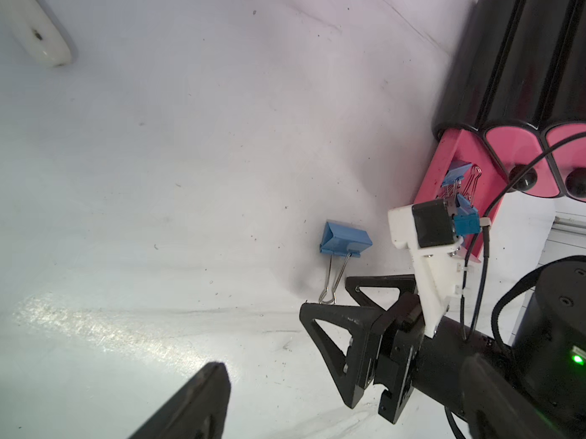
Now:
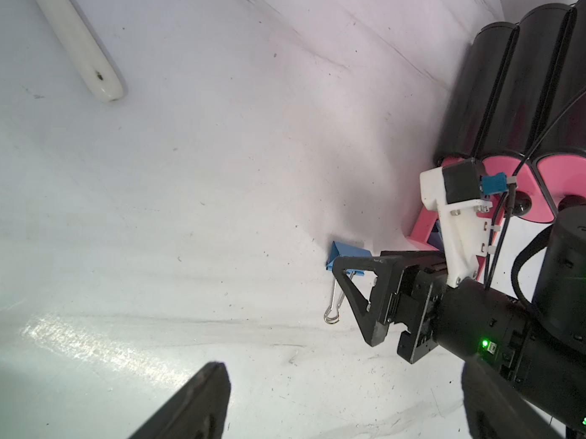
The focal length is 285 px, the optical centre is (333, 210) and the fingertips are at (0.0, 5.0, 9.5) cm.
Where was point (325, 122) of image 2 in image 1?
[314, 91]
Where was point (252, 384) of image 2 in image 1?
[245, 372]
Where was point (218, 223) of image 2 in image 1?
[198, 206]
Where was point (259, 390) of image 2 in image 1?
[252, 378]
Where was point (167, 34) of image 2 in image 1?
out of view
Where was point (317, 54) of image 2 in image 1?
[303, 12]
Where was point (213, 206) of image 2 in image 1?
[190, 188]
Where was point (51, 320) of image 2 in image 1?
[12, 319]
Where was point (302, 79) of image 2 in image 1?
[287, 41]
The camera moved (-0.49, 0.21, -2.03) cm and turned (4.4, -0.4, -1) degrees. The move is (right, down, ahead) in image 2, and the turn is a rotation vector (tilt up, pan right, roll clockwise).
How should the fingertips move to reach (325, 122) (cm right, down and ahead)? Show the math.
In image 1: (314, 91)
Lens distortion: small
Without the rotation = (314, 91) rotated by (-4.4, 0.4, 1) degrees = (318, 116)
Shift in x = 318 - 325 = -7 px, too small to triangulate
Estimated depth ≈ 27.9 cm
Right of the camera ≈ -0.9 cm
Down from the camera ≈ -8.1 cm
Offset = (right, down, depth) - fingertips = (-0.9, -8.1, 27.9) - (0.0, 5.0, 9.5) = (-0.9, -13.1, 18.4) cm
Between the fingers? no
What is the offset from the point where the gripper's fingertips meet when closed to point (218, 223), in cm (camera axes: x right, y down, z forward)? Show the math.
In image 1: (198, 206)
Lens distortion: small
Without the rotation = (198, 206) rotated by (-4.4, 0.4, 1) degrees = (200, 226)
Shift in x = 200 - 218 = -18 px
Pixels from centre = 200 - 333 = -133 px
Depth = (focal length × move right - pixels from centre × move ahead) / shift = (285 × (-0.49) - (-133) × (-2.03)) / (-18) = (-139.65 - 269.99) / (-18) = -409.64 / (-18) = 22.8 cm
Right of the camera = (x - centre x) × depth / focal length = (218 - 333) × 22.8 / 285 = -9.2 cm
Down from the camera = (y - centre y) × depth / focal length = (223 - 210) × 22.8 / 285 = 1.0 cm
Offset = (right, down, depth) - fingertips = (-9.2, 1.0, 22.8) - (0.0, 5.0, 9.5) = (-9.2, -4.0, 13.3) cm
Between the fingers? no
